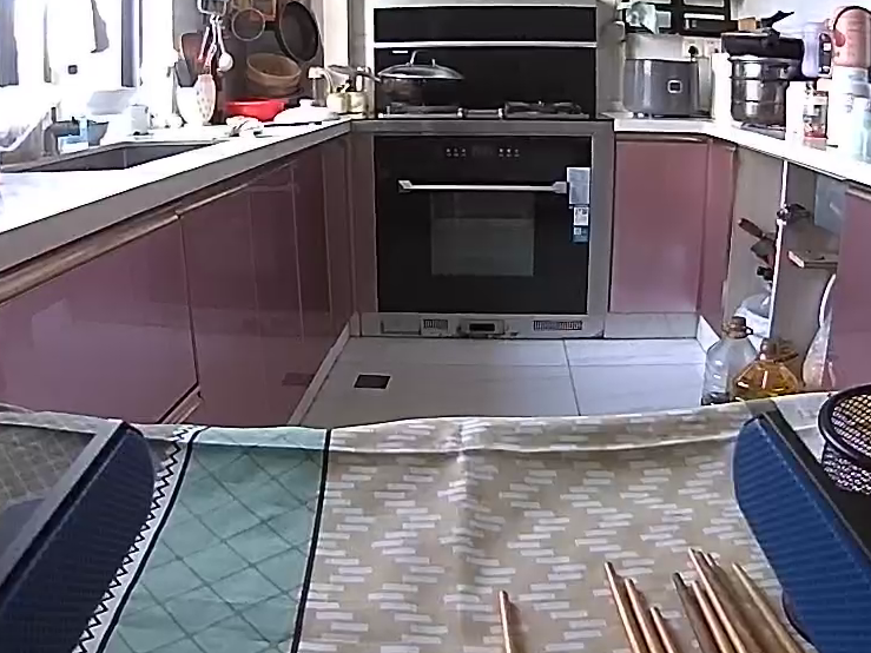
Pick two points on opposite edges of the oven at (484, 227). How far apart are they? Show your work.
Real size: about 81.9 cm
Edge pixels: (372, 225), (609, 230)
Apparent size = sqrt((609 - 372)^2 + (230 - 225)^2) = 237 px
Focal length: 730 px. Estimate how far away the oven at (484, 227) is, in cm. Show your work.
Depth = focal length * real size / apparent size = 730 * 81.9 / 237 = 252.3 cm
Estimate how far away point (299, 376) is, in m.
1.923
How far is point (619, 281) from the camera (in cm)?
251.2
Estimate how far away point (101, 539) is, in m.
0.087
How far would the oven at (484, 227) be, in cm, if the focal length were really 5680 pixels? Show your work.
Depth = focal length * real size / apparent size = 5680 * 81.9 / 237 = 1962.8 cm
